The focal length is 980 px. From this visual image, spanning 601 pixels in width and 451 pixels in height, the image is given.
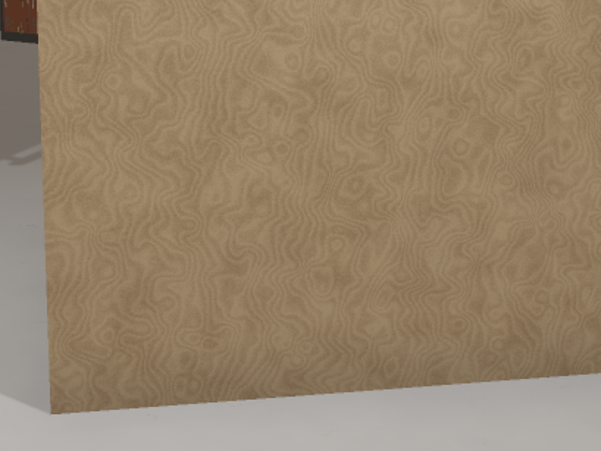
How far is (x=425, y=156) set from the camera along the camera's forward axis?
44.6 centimetres

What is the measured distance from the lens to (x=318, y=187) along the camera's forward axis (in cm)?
43.9

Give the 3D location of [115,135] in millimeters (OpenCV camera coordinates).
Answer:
(-78, -38, 415)

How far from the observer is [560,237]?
0.470 meters

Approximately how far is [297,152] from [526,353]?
0.155m

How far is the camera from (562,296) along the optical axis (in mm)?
479

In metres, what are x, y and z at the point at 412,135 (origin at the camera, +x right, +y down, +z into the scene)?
(0.050, -0.040, 0.442)

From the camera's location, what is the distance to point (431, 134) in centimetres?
44.4

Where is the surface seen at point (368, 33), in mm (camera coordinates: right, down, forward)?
(29, -84, 426)

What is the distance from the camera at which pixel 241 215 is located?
435 millimetres

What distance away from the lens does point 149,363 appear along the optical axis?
444mm

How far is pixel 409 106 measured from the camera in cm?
43.8

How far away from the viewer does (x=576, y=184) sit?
0.465 metres

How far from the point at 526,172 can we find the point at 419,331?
9.0 cm
